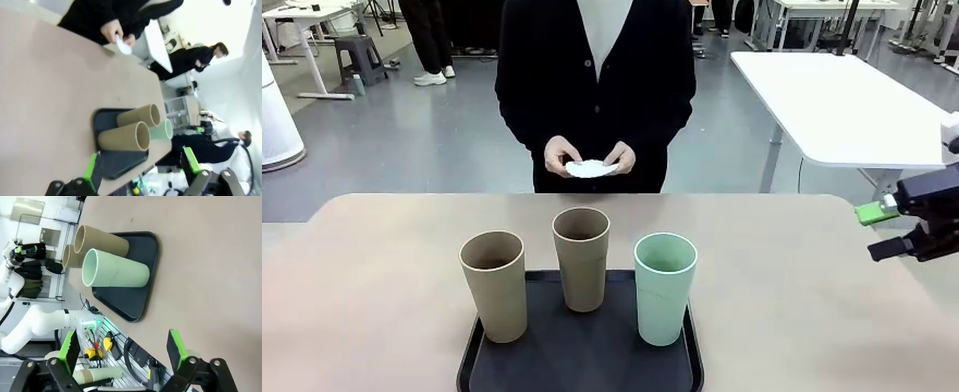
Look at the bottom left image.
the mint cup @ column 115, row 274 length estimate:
0.174 metres
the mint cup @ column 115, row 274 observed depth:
0.367 metres
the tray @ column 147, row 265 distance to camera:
0.441 metres
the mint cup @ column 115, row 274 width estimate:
0.074 metres
